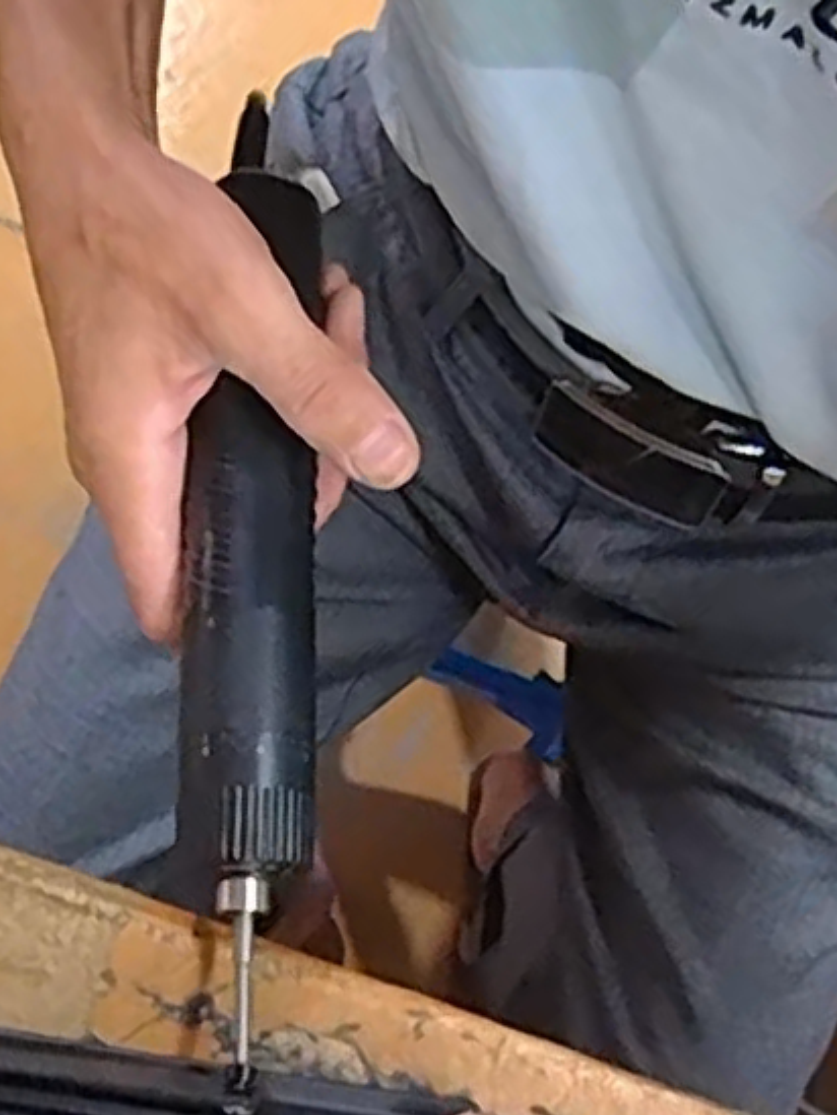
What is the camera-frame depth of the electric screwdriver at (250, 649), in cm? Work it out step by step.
Opposite edges: (262, 98), (238, 1089)
Physical size across the view ≈ 25.6 cm
Size in pixels = sqrt((262 - 238)^2 + (1089 - 98)^2) = 991 px
Focal length ≈ 1170 px
Distance from the camera = focal length * physical size / size in pixels = 1170 * 25.6 / 991 = 30.2 cm
